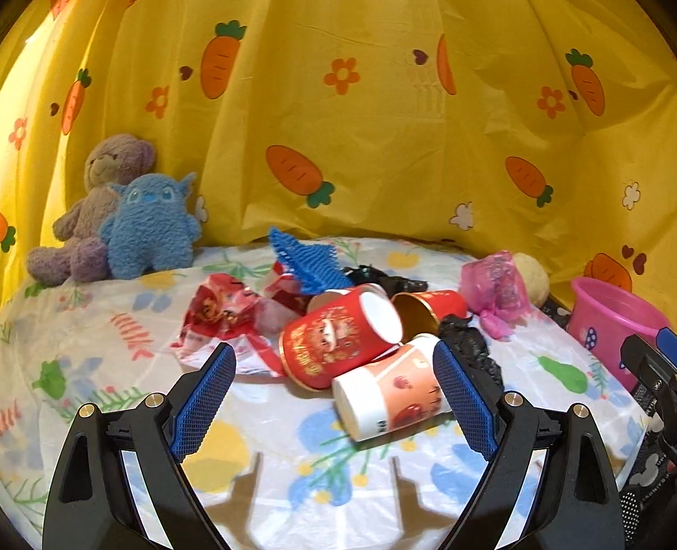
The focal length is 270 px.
Of the surface at (127, 355) and the yellow carrot-print curtain at pixel (382, 123), the more distant from the viewpoint is the yellow carrot-print curtain at pixel (382, 123).
Of the peach-and-white cup at pixel (391, 403) and the red paper cup at pixel (320, 346), the more distant from the viewpoint is the red paper cup.
Of the flowered plastic sheet at pixel (267, 439) and the red wrapper at pixel (222, 315), the more distant from the viewpoint is the red wrapper.
Of the crumpled black bag at pixel (471, 346) and the surface at (286, 59), the more distant from the viewpoint is the surface at (286, 59).
Of the surface at (363, 418) and the surface at (520, 367), the more distant from the viewpoint is the surface at (520, 367).
Of the surface at (367, 109) and the surface at (245, 439), the more distant from the viewpoint is the surface at (367, 109).
